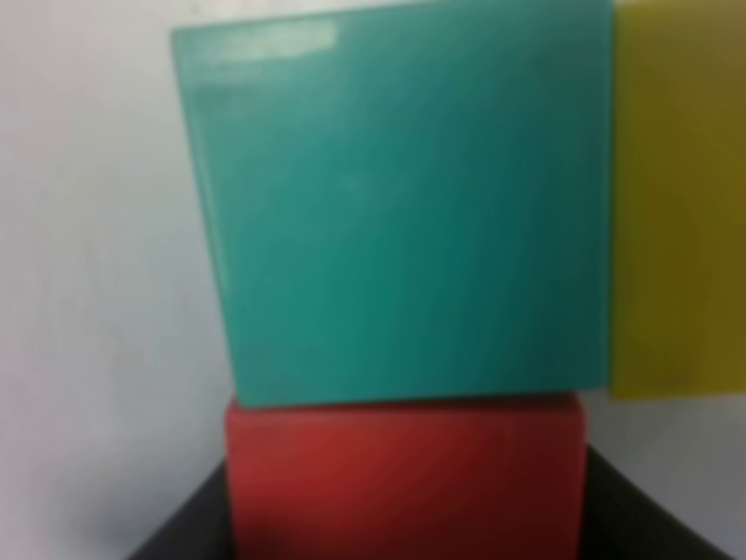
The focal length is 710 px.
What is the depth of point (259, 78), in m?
0.07
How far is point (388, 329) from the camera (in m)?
0.08
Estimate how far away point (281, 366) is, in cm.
8.0
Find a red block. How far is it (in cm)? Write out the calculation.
Position in the image: (478, 478)
Endpoints: (230, 478), (583, 478)
Size in pixels = 583 − 230 = 353 px
Physical size ≈ 4.3 cm
Distance from the camera = focal length × physical size / size in pixels = 710 × 4.3 / 353 = 8.6 cm
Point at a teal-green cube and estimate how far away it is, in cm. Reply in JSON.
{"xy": [402, 160], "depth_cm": 7.2}
